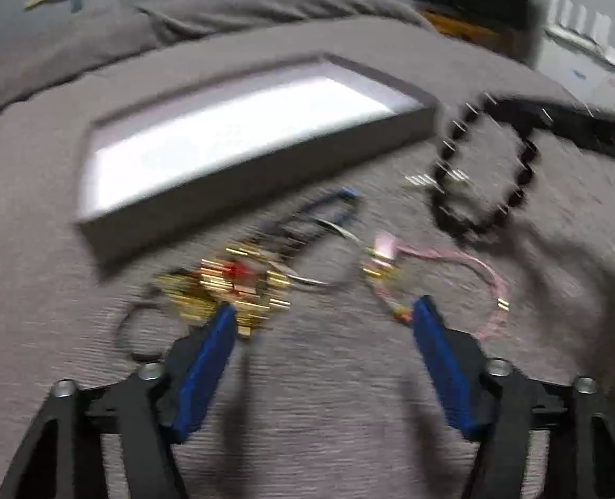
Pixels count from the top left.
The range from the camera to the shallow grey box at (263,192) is 21.2 centimeters.
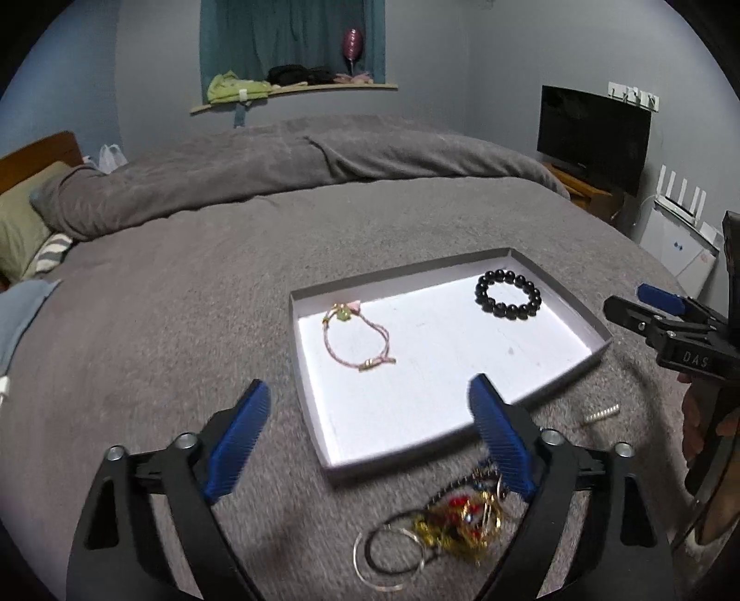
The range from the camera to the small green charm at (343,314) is 30.1 centimeters.
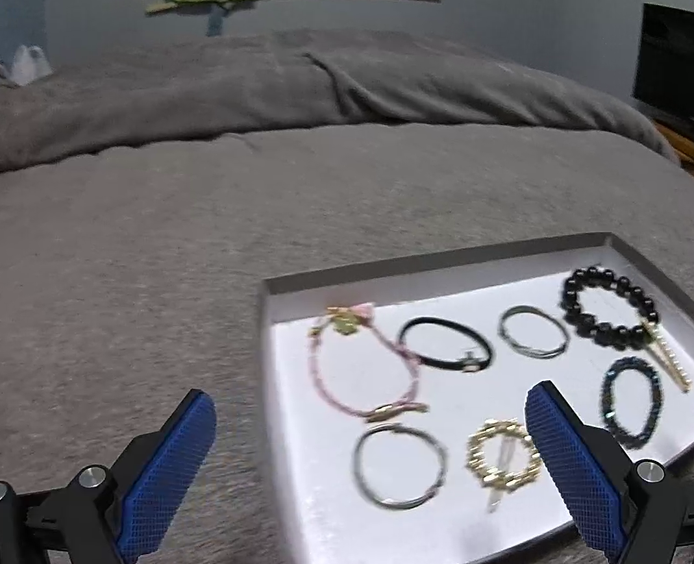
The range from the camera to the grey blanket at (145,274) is 32.5 centimeters.
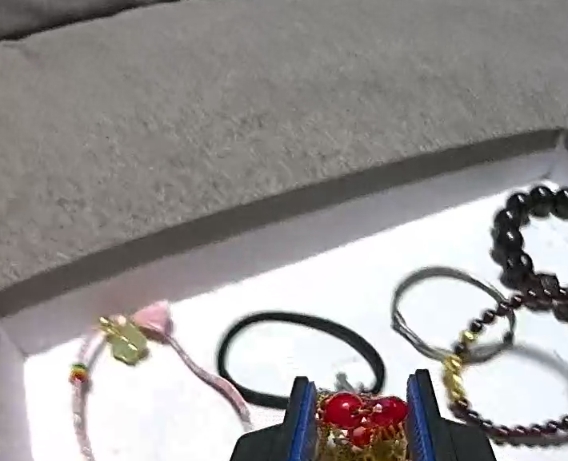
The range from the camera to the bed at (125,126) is 31.6 centimeters.
